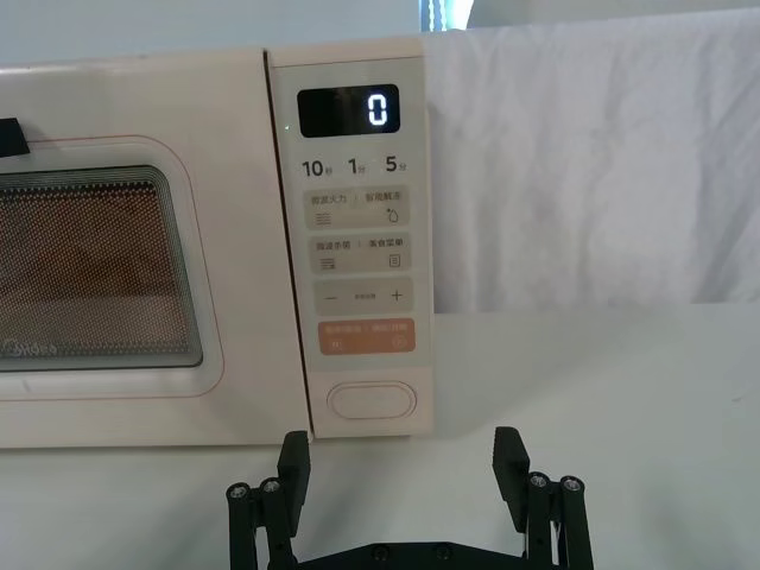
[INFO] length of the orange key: 5.8 cm.
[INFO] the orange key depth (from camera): 28.7 cm.
